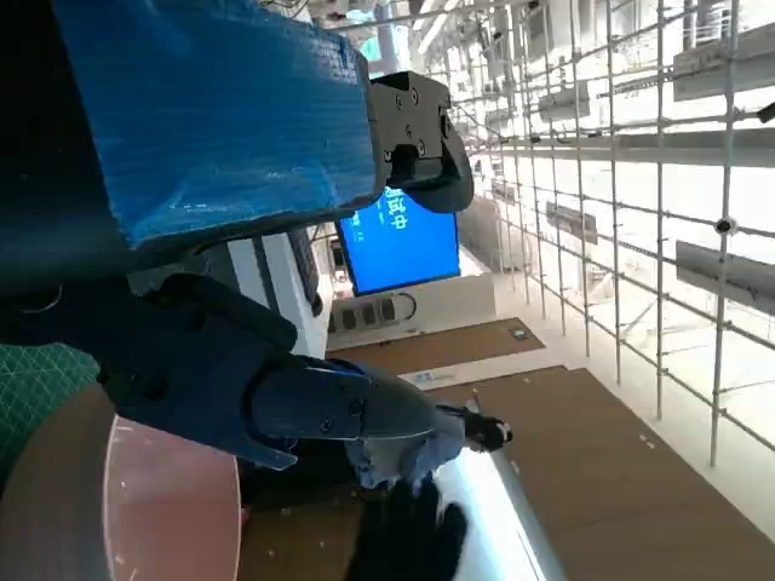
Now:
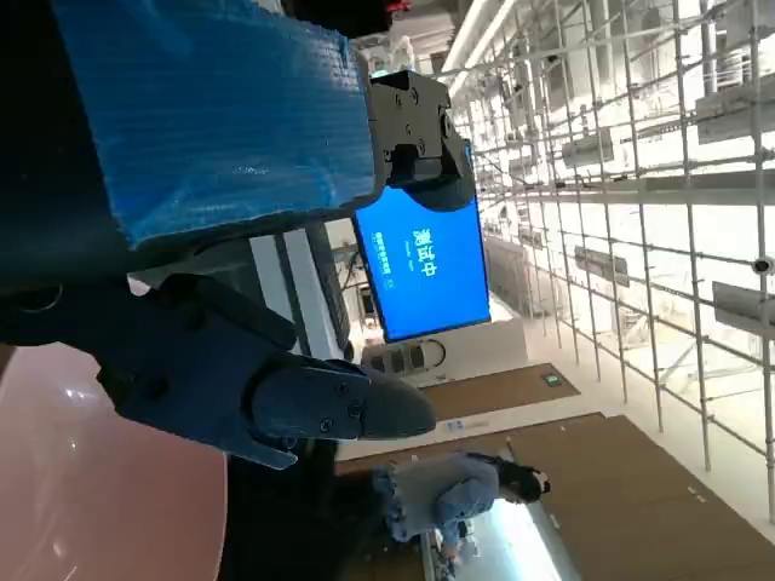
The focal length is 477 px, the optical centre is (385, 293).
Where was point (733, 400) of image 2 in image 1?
[686, 354]
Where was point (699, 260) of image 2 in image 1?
[665, 219]
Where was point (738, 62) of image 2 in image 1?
[718, 17]
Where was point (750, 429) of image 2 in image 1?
[700, 381]
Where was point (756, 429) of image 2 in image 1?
[705, 381]
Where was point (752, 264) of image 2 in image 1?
[715, 224]
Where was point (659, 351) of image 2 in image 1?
[621, 307]
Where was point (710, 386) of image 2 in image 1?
[666, 341]
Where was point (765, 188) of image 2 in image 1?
[734, 149]
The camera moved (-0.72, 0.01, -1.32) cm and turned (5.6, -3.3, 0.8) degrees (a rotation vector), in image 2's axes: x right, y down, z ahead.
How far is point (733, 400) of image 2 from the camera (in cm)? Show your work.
Match in image 1: (686, 354)
Lens distortion: small
With the camera's turn undone = (686, 354) rotated by (-5.6, 3.3, -0.8) degrees = (733, 401)
Parallax in y = 401 − 400 = 1 px, too small to triangulate
Estimated depth ≈ 264.6 cm
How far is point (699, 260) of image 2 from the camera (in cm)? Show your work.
Match in image 1: (665, 219)
Lens distortion: small
With the camera's turn undone = (665, 219) rotated by (-5.6, 3.3, -0.8) degrees = (699, 260)
Parallax in x = 699 − 699 = 0 px, too small to triangulate
Estimated depth ≈ 268.4 cm
